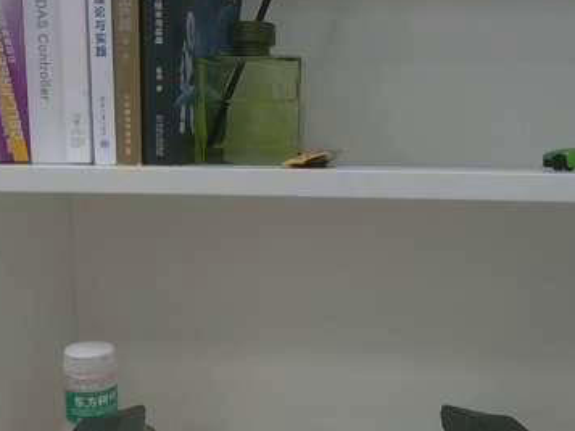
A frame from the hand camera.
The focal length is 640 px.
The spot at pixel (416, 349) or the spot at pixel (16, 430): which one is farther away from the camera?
The spot at pixel (416, 349)
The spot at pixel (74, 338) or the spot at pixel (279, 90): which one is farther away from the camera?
The spot at pixel (74, 338)
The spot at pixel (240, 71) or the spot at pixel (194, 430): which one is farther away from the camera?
The spot at pixel (194, 430)
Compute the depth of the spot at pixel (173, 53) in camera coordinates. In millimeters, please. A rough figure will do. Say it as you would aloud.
Four hundred eighty millimetres
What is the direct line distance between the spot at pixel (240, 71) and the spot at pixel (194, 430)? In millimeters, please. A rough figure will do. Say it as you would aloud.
Four hundred five millimetres
